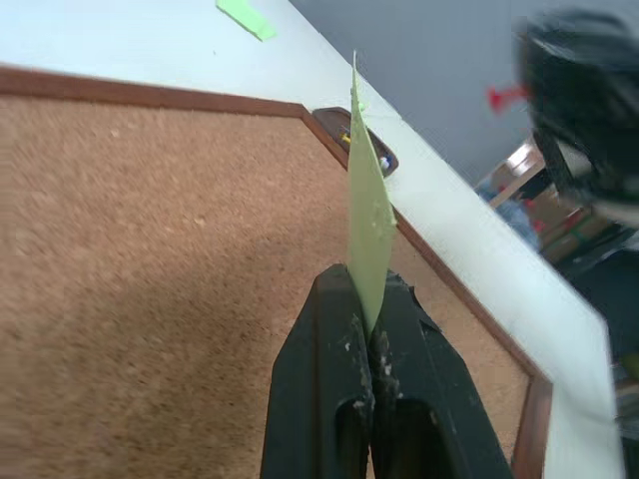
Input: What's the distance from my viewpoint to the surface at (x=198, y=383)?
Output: 130 millimeters from the camera.
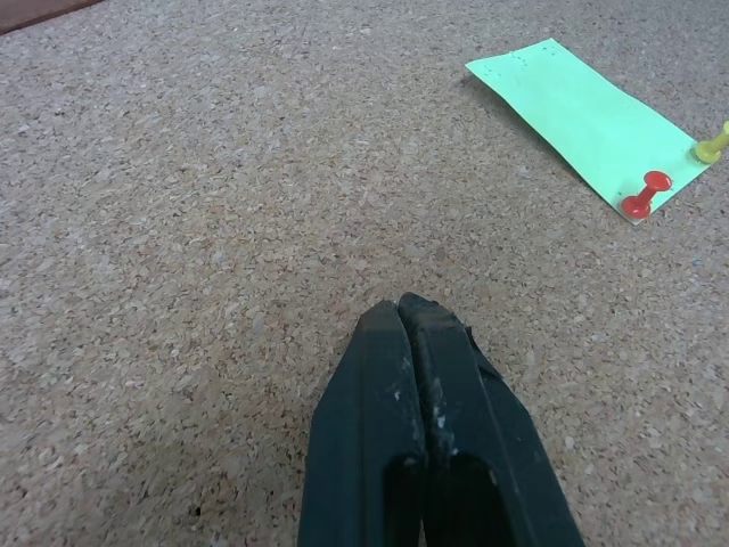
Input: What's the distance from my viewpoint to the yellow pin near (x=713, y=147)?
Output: 144 millimeters from the camera.
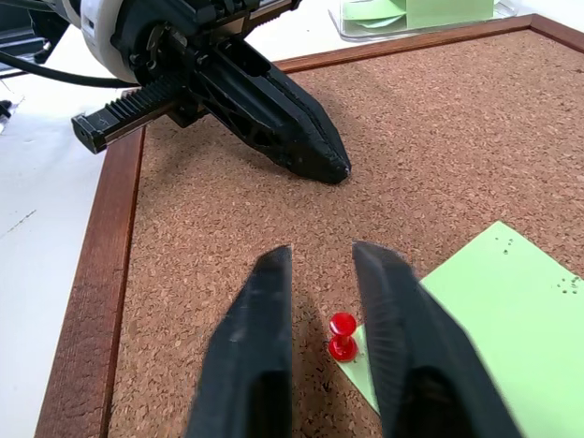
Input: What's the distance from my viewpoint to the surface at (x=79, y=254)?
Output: 149 millimeters from the camera.
